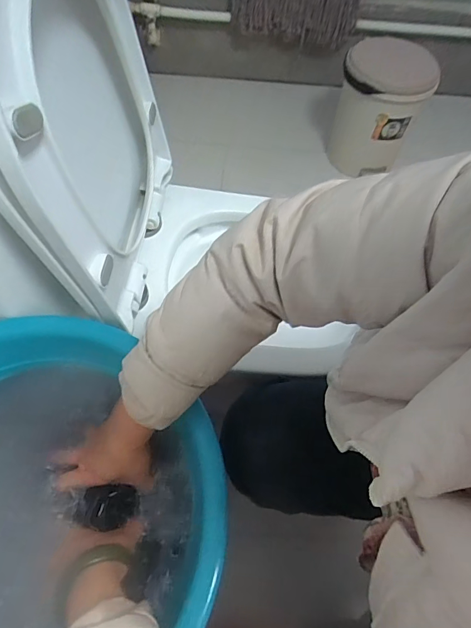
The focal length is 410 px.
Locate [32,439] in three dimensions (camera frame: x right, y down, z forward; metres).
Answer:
(-0.240, 0.148, 0.485)

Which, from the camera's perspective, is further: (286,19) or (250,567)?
(286,19)

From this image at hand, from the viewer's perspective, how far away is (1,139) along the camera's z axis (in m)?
0.303

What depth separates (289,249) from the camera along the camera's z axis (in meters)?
0.311

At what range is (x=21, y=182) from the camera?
12.97 inches

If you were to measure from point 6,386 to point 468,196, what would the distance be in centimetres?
51.5

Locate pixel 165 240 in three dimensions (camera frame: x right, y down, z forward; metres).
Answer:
(-0.129, -0.134, 0.755)

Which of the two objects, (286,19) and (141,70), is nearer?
(141,70)

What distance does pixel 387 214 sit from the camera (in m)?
0.257

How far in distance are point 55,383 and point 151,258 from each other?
32.4 cm

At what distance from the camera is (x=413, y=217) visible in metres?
0.247

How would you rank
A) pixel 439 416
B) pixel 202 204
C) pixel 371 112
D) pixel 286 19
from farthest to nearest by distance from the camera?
pixel 286 19, pixel 371 112, pixel 202 204, pixel 439 416

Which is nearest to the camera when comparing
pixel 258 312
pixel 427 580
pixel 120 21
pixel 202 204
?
pixel 427 580

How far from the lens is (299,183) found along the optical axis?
4.820 feet

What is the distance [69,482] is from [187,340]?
0.775ft

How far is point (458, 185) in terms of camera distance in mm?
234

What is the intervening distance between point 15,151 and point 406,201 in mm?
281

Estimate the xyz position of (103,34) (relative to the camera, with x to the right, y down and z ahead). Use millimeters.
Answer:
(-162, -343, 505)

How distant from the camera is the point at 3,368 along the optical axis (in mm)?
501

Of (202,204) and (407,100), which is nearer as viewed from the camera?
(202,204)

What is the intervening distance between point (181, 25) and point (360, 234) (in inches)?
63.66

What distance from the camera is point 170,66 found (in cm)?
165.9

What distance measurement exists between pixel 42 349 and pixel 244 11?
1.475 m
